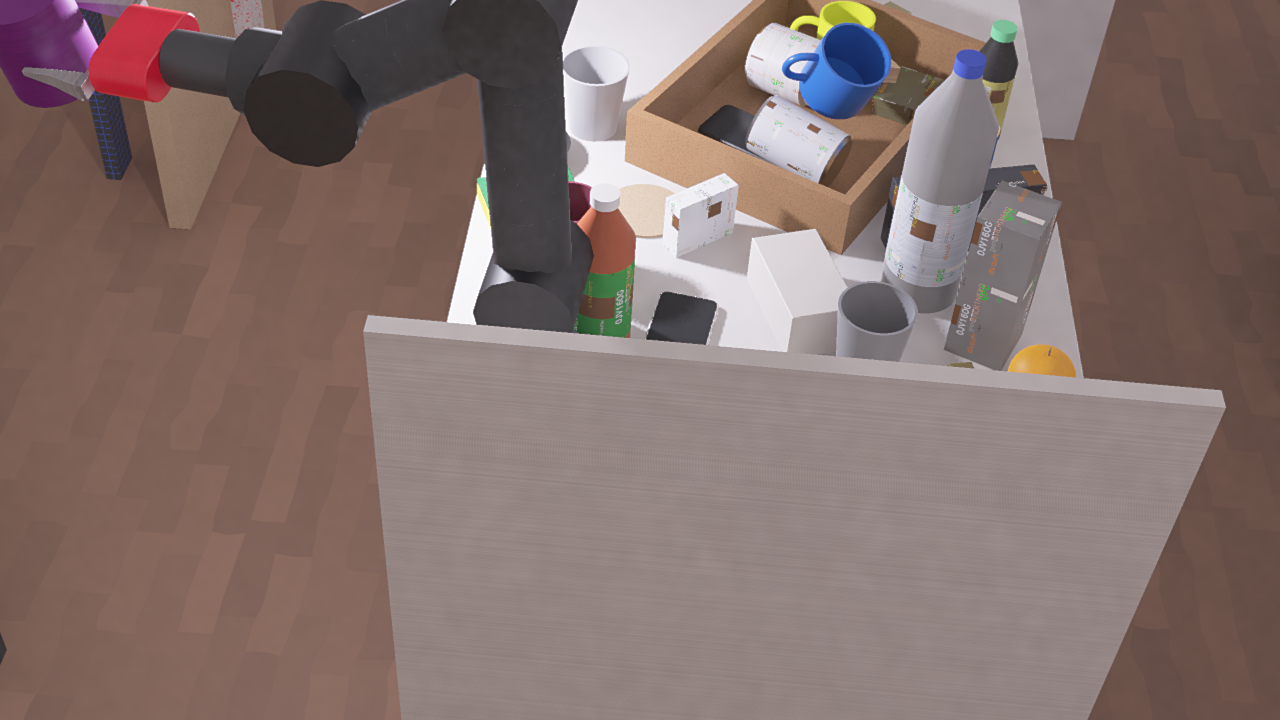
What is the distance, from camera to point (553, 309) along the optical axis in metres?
1.540

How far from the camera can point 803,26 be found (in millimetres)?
2191

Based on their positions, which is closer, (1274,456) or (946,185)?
(946,185)

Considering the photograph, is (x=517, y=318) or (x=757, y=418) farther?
(x=517, y=318)

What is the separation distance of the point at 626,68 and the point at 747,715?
2.589 feet

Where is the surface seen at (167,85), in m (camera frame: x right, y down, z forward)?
(-0.424, -0.246, 1.442)

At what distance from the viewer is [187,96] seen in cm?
307.5

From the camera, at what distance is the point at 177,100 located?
9.900ft

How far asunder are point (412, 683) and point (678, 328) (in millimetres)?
473

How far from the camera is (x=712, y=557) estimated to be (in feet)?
4.954

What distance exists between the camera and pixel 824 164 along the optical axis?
1.889m

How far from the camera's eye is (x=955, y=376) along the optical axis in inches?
52.48

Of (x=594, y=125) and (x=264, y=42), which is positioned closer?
(x=264, y=42)

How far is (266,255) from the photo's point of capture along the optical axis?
313.2 centimetres

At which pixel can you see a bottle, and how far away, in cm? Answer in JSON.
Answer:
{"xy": [942, 187], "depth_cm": 167.8}

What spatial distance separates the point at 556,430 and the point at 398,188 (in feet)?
6.513

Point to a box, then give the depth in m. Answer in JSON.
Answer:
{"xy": [903, 95], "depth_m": 2.050}

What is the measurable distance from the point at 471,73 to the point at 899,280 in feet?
2.043

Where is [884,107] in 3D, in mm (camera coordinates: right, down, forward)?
(312, -322, 2048)
